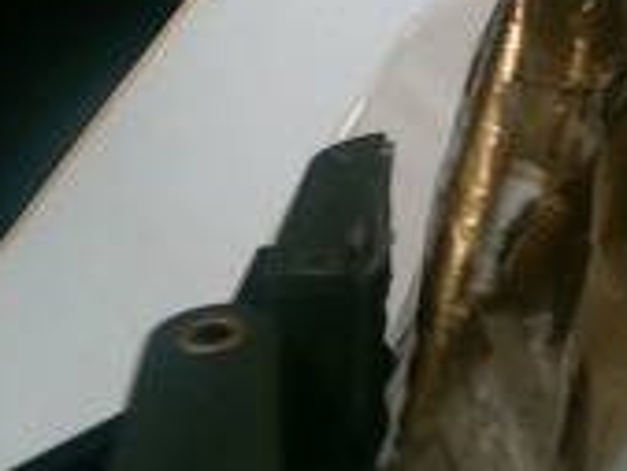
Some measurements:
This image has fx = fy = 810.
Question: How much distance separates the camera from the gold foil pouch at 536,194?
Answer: 8.4 centimeters.

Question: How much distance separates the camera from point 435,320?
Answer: 8.6 centimeters.

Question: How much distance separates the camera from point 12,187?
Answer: 45.6 centimeters.

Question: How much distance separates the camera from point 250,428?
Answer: 6.2 centimeters.

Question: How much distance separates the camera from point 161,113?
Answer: 39.7 centimeters.

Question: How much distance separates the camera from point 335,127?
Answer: 32.6 centimeters.

